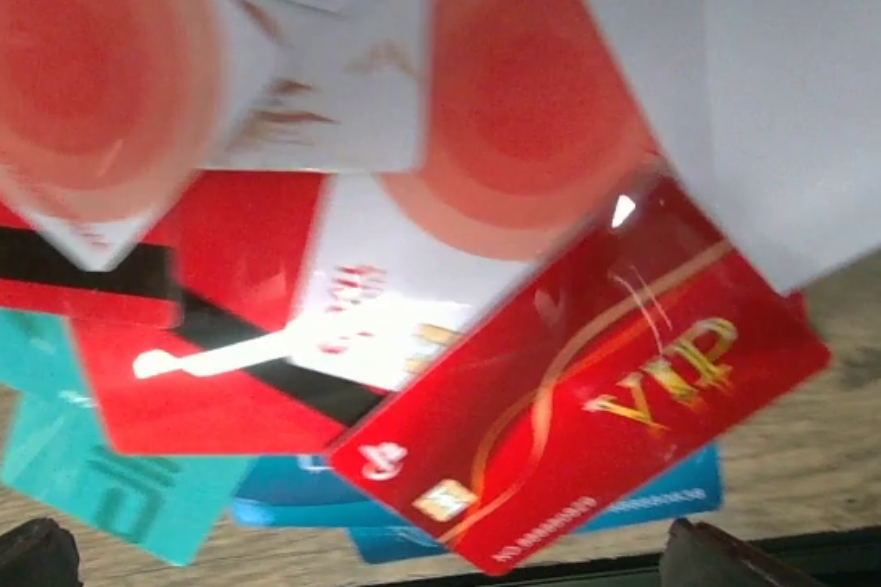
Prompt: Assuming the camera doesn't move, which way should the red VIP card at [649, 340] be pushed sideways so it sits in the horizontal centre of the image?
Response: left

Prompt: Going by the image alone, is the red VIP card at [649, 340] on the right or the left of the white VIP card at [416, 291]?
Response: right

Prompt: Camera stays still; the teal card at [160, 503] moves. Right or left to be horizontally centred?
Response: right

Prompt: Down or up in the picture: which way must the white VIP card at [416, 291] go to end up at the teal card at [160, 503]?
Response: down

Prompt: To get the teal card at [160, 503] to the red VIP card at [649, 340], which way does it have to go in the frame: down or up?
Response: up

